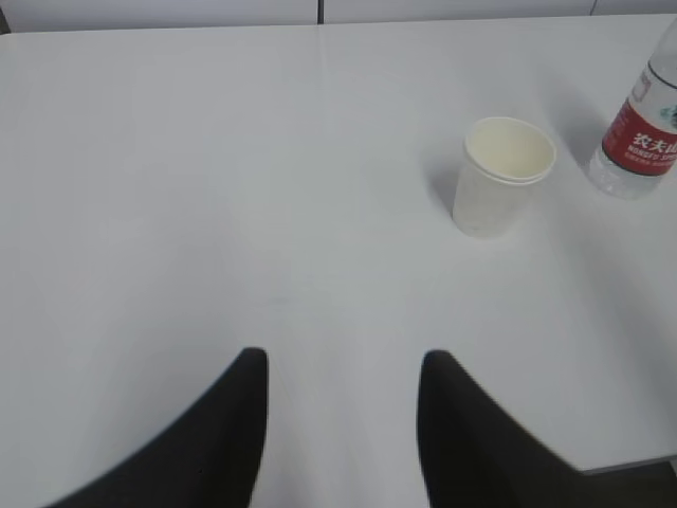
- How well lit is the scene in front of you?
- The scene is brightly and fairly evenly lit, with soft shadows.
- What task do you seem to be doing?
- Possibly reaching for tabletop items
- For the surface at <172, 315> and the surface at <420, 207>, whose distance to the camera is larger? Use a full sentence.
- Comparing how far the surface at <172, 315> and the surface at <420, 207> are from the camera, the farther is the surface at <420, 207>.
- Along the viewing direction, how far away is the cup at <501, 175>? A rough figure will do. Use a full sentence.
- Judging by eye, the cup at <501, 175> is 15 inches from the camera.
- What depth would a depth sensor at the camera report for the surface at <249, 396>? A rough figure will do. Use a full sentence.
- The distance from the camera to the surface at <249, 396> is 4 inches.
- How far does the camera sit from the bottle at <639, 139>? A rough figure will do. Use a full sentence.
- The distance from the camera to the bottle at <639, 139> is 18 inches.
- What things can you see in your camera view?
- White cup, plastic bottle, white tabletop, dark gripper fingers
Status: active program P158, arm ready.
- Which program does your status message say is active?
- The active program is P158.
